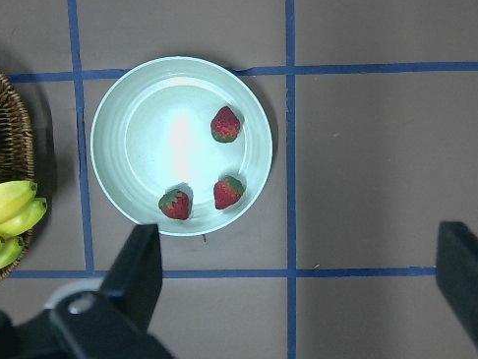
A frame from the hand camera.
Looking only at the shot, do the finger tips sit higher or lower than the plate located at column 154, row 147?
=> In the shot, the finger tips appear lower than the plate located at column 154, row 147.
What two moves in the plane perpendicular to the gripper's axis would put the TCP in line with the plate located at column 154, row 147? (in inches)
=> Move 5.6 inches to the left and 2.5 inches down.
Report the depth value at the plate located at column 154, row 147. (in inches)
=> 20.3 inches, roughly.
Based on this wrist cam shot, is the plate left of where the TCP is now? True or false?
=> true
